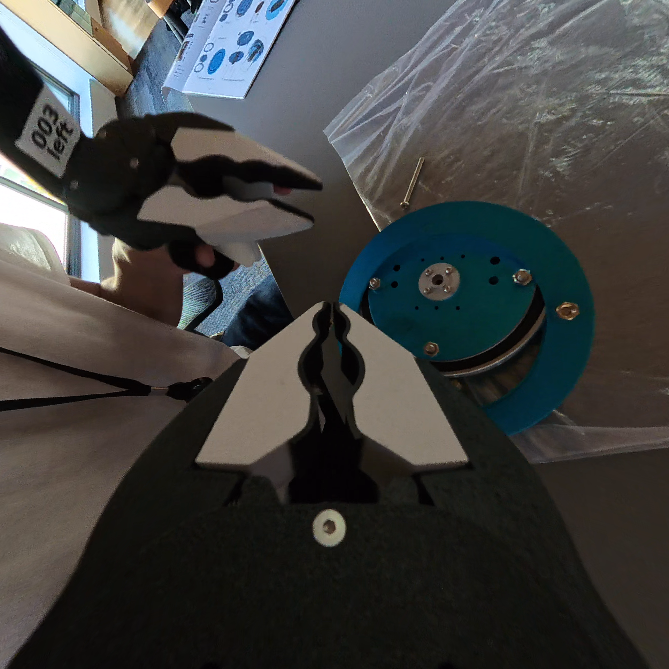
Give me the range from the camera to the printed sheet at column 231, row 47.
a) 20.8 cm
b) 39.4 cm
b
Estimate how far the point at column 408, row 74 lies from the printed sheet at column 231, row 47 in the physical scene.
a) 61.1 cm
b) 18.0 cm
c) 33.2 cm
c
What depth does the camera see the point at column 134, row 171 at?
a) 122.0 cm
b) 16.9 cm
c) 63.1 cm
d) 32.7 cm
b
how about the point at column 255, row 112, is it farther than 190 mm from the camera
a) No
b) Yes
b
